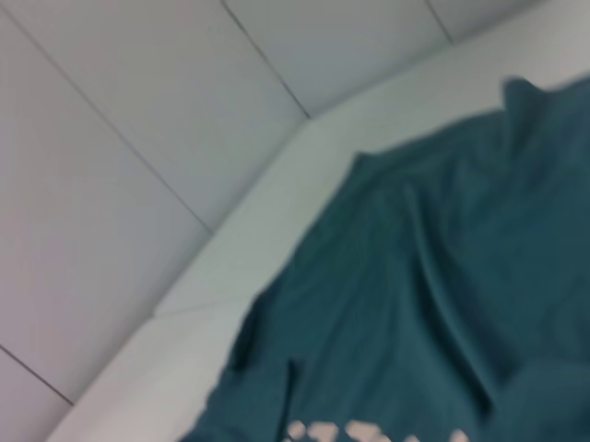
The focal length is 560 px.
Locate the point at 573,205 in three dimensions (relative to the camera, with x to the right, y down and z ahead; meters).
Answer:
(0.210, -0.014, 0.434)

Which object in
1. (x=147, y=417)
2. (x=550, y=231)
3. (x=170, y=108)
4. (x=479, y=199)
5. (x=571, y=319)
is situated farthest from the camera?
(x=170, y=108)

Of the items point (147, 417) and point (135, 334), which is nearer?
point (147, 417)

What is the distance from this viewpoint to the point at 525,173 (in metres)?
0.510

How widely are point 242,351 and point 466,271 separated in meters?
0.250

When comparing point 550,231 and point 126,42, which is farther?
point 126,42

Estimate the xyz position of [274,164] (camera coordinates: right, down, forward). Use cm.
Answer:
(-5.5, -12.6, 118.0)

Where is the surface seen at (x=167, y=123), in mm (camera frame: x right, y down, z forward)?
(-248, -188, 1049)

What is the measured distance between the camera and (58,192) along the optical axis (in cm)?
91.0

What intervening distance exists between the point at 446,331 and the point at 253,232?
53.9cm

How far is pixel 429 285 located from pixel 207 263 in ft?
1.808

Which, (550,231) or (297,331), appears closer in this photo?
(550,231)

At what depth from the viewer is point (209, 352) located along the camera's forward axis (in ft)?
2.197

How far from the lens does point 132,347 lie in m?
0.875

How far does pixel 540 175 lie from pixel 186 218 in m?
0.711

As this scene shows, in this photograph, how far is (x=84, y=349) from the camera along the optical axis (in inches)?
35.99

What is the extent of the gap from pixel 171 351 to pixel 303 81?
679 mm

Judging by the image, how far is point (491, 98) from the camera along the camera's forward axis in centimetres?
69.8

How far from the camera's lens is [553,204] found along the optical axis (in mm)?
450

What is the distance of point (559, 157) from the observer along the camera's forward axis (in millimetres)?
494

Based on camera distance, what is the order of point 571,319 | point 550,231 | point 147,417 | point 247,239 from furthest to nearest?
point 247,239, point 147,417, point 550,231, point 571,319

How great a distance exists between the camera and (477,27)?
3.079ft

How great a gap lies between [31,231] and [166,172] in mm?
258
